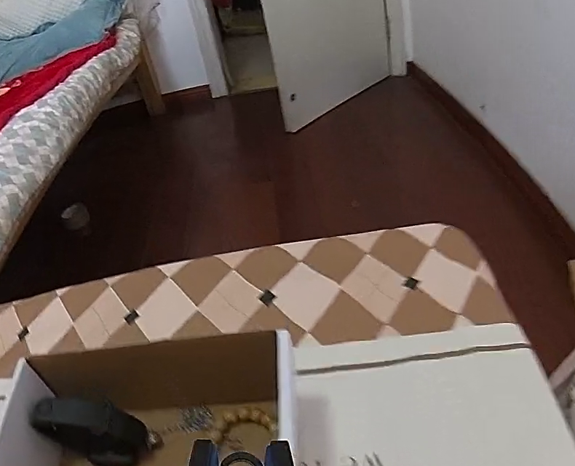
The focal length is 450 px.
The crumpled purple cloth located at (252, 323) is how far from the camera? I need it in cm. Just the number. Not visible.
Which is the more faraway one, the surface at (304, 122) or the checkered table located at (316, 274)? surface at (304, 122)
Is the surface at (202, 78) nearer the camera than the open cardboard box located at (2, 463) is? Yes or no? No.
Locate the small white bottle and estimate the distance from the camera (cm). No small white bottle visible.
